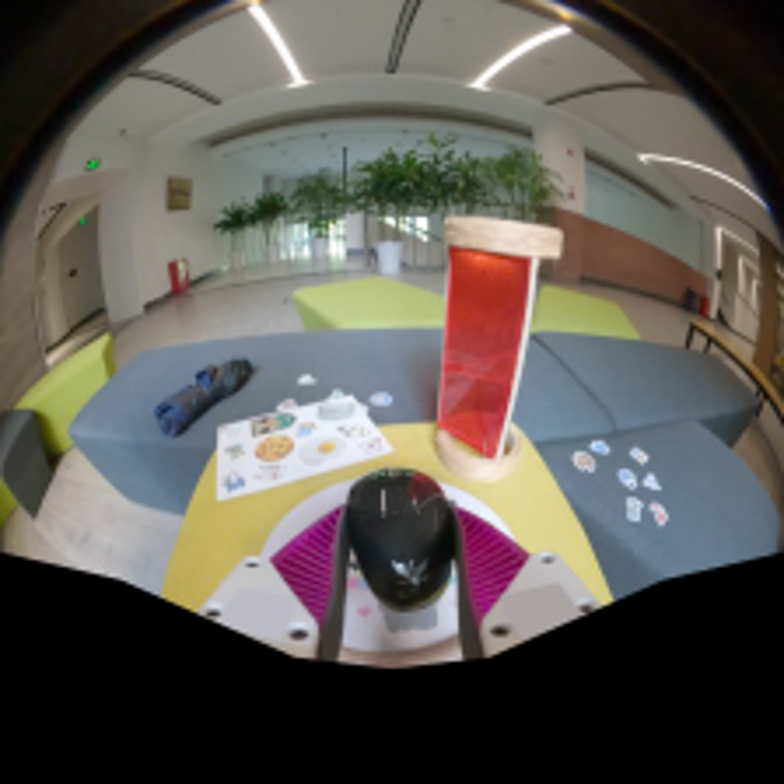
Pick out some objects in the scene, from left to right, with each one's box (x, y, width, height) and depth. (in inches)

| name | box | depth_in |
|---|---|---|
| dark blue folded umbrella | [154, 360, 98, 78] | 20.0 |
| framed wall picture | [168, 178, 24, 32] | 135.3 |
| red fire extinguisher box | [168, 259, 21, 35] | 148.2 |
| green potted plant | [214, 200, 38, 70] | 193.2 |
| white sticker sheet | [217, 392, 175, 108] | 14.4 |
| green potted plant | [248, 192, 42, 70] | 194.8 |
| white round plate | [259, 480, 255, 171] | 7.1 |
| lime green ottoman | [290, 276, 154, 56] | 41.6 |
| green potted plant | [290, 168, 56, 91] | 196.1 |
| lime green ottoman | [532, 287, 108, 53] | 42.4 |
| small sticker | [570, 452, 25, 20] | 14.8 |
| small sticker | [616, 469, 21, 21] | 13.3 |
| small sticker | [626, 497, 18, 25] | 11.6 |

